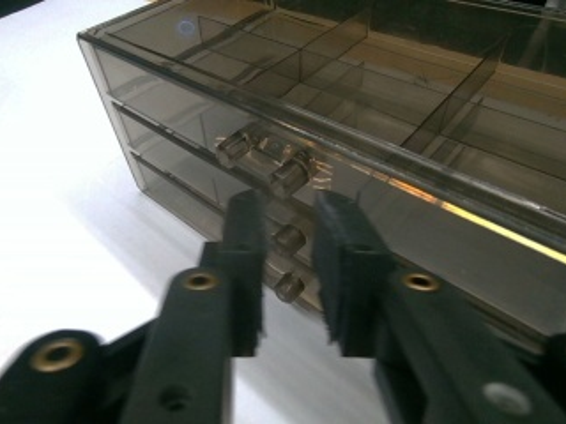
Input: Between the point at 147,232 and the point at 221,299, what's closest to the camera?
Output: In the depth comparison of the point at 147,232 and the point at 221,299, the closer one is the point at 221,299.
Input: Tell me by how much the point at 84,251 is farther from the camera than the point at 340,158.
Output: Along the optical axis, the point at 84,251 lies beyond the point at 340,158 by 4.7 inches.
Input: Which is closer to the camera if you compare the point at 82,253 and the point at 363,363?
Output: Between the point at 82,253 and the point at 363,363, the one more in the foreground is the point at 363,363.
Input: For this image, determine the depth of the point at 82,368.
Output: The z-distance from the camera to the point at 82,368 is 2.1 inches.
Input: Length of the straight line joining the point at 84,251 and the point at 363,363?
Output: From the point at 84,251 to the point at 363,363 it is 6.5 inches.
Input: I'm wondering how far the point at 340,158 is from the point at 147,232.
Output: The distance from the point at 147,232 to the point at 340,158 is 6.4 inches.
